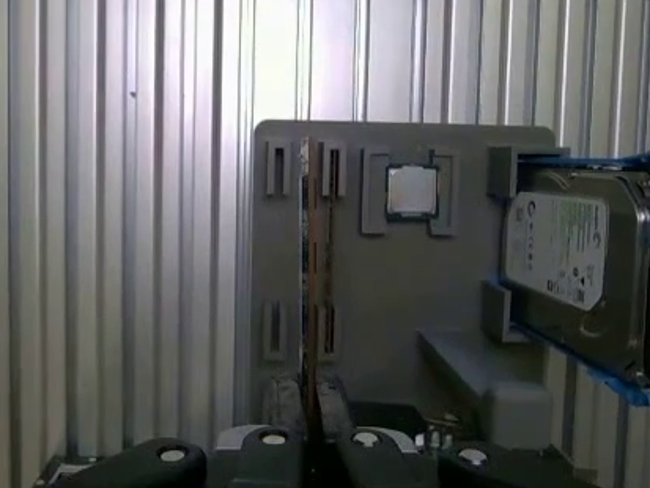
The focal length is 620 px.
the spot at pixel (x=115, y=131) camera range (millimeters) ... 405
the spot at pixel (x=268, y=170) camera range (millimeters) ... 403
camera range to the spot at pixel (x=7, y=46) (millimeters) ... 387
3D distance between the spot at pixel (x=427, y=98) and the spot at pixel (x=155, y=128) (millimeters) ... 186
